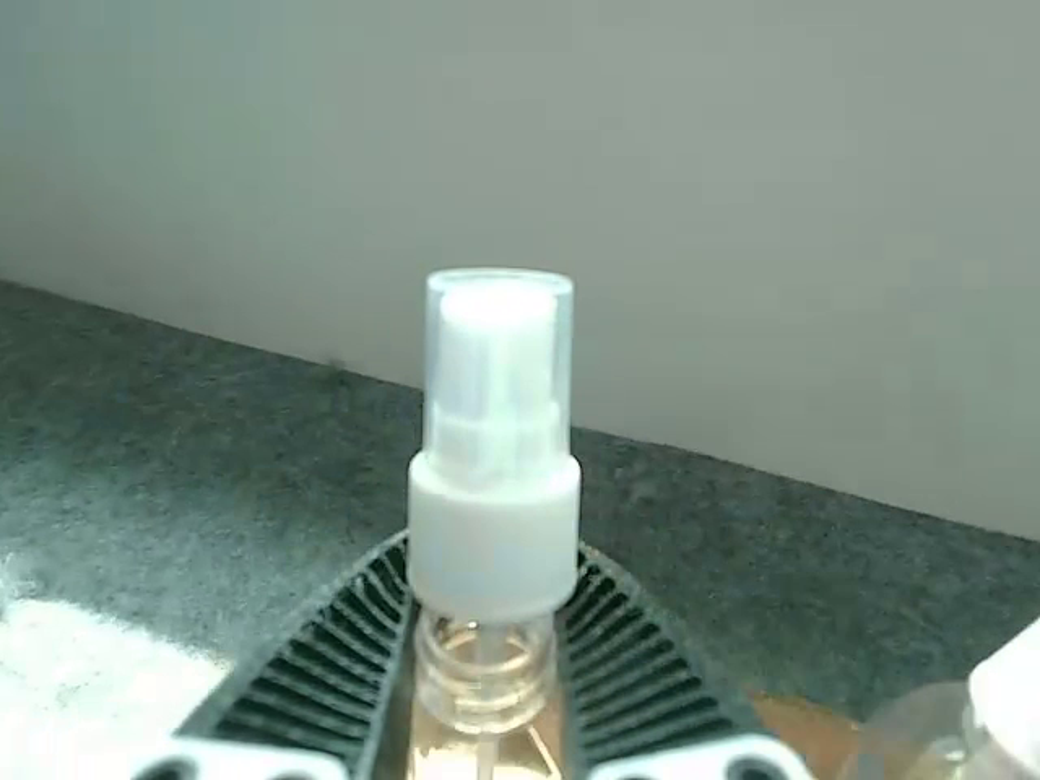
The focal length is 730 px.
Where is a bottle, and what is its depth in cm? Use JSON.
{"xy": [493, 475], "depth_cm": 8.4}
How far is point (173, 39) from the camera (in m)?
0.286
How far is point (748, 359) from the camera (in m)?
0.283
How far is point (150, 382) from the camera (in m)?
0.335
